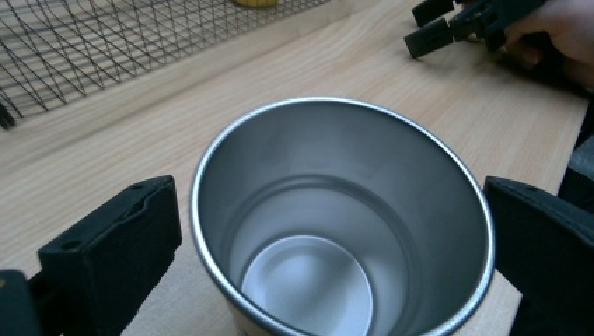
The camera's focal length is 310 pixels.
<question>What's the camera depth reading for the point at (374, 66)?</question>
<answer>The z-distance from the camera to the point at (374, 66) is 0.288 m.</answer>
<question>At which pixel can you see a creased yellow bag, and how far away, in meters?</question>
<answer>This photo doesn't show any creased yellow bag.</answer>
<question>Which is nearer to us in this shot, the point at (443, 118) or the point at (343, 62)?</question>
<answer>Of the point at (443, 118) and the point at (343, 62), the one in front from the camera's view is the point at (443, 118).</answer>
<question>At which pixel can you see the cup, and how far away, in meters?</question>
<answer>(343, 226), 0.116 m</answer>
